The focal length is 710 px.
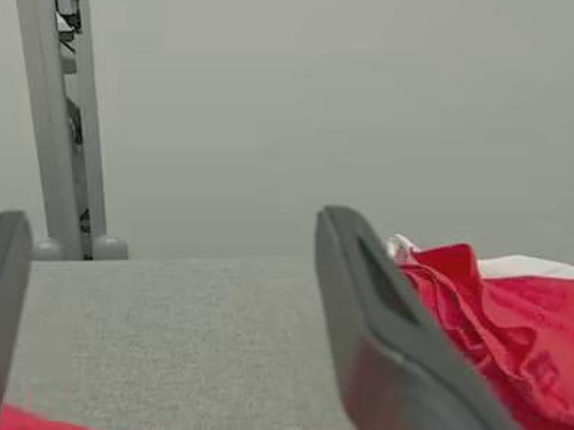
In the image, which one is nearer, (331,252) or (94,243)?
(331,252)

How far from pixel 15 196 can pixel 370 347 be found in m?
0.69

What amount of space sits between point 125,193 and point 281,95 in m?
0.19

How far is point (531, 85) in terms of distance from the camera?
743 millimetres

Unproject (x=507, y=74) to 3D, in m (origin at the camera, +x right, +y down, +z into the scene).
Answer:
(0.214, -0.140, 0.734)

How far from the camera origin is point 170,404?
0.34m

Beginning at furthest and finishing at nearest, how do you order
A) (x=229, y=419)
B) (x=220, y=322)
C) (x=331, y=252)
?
(x=220, y=322)
(x=229, y=419)
(x=331, y=252)

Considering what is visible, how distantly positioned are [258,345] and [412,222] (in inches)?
16.86

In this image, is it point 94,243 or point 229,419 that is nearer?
point 229,419

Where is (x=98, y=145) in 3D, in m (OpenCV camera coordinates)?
(-0.192, -0.068, 0.710)

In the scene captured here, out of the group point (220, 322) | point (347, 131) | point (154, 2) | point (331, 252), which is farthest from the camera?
point (347, 131)

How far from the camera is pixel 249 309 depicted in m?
0.43

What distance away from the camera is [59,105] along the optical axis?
0.69 metres

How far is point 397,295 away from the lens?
96mm

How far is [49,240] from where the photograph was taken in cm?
74.0

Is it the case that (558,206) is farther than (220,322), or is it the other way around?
(558,206)

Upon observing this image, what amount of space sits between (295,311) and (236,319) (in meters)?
0.04

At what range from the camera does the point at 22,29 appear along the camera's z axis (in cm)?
64.2

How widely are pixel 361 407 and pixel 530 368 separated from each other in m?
0.23

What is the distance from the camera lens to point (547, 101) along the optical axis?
0.75 metres

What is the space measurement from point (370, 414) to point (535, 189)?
747 mm

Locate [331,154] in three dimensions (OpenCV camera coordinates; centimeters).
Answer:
(4.4, -6.2, 74.8)

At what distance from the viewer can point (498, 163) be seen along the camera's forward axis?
776mm
